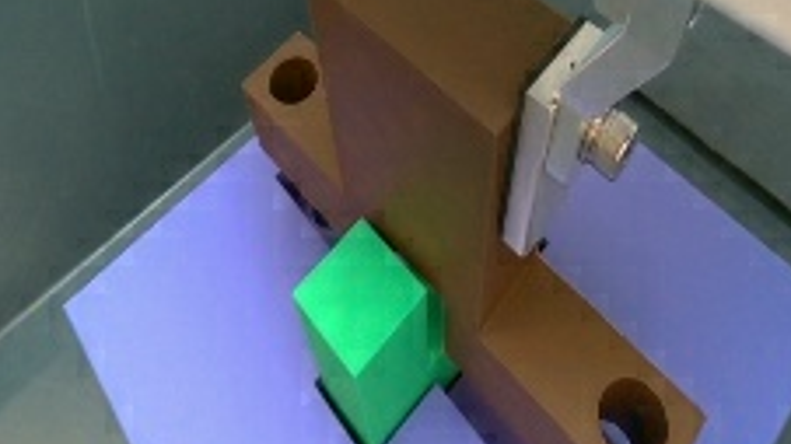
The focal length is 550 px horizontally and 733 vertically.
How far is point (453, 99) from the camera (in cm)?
11.4
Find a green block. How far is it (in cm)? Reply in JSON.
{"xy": [372, 326], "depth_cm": 16.4}
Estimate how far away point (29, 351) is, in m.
0.285
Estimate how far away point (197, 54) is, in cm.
31.4
